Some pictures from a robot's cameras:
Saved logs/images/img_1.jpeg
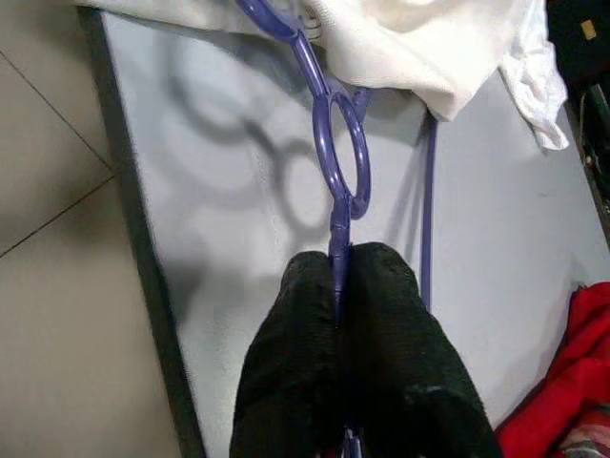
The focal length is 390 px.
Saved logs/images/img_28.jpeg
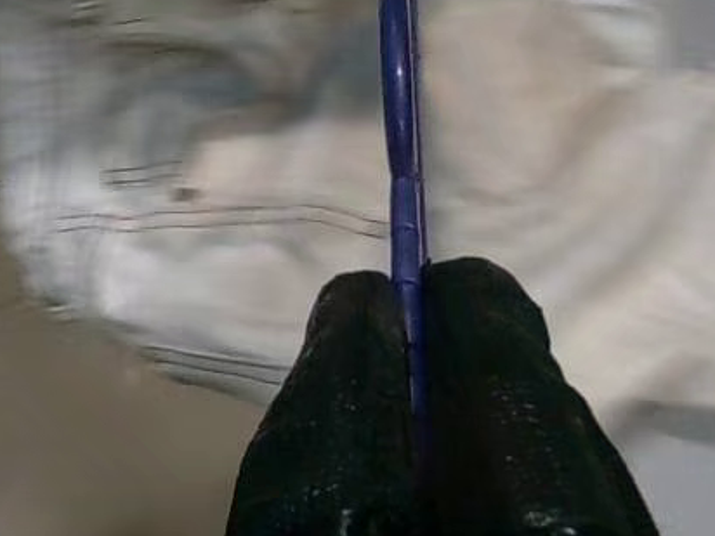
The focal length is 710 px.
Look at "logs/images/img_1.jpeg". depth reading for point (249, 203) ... 5.3 inches
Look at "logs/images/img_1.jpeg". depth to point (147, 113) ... 4.5 inches
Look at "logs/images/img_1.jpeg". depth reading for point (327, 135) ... 4.6 inches
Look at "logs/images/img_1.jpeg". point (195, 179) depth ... 4.8 inches
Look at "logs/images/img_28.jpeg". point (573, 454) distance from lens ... 2.4 inches
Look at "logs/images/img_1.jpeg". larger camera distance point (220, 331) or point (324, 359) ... point (220, 331)
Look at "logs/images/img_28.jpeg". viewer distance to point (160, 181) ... 10.5 inches
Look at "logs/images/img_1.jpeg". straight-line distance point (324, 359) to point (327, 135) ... 3.0 inches
